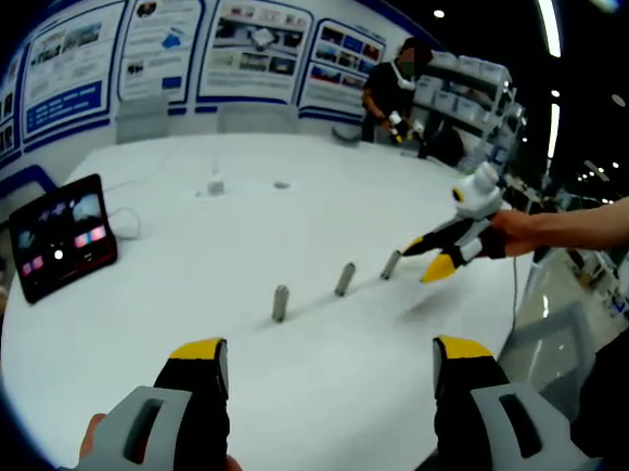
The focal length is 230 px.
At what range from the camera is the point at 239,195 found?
0.49 m

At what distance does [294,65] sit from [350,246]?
2.13 meters

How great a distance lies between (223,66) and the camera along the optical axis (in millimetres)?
1462

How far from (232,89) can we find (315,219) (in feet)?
6.17

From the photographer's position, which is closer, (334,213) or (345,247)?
(345,247)

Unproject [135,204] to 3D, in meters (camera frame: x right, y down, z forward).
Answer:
(-0.389, -0.066, 0.383)

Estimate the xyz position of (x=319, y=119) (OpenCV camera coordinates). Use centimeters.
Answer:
(4.1, -127.1, 229.7)

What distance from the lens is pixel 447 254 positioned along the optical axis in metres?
0.24

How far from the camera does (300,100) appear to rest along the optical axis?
6.695ft

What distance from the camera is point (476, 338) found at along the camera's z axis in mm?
280

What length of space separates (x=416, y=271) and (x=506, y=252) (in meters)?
0.18

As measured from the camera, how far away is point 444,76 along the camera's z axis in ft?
6.52

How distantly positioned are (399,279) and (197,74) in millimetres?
2090

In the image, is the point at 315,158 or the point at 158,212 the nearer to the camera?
the point at 158,212

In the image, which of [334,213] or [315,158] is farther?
[315,158]

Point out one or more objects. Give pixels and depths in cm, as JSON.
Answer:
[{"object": "pins", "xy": [345, 278], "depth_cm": 30.1}]

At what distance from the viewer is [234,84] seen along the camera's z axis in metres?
1.63

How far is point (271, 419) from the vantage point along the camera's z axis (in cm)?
16.7
